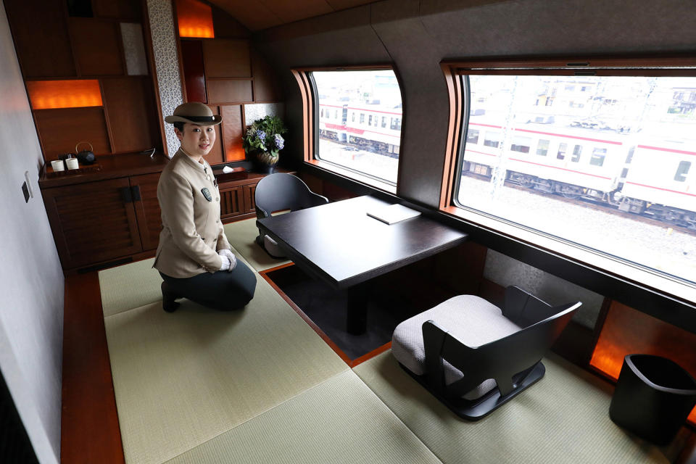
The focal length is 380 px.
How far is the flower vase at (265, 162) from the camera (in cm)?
446.9
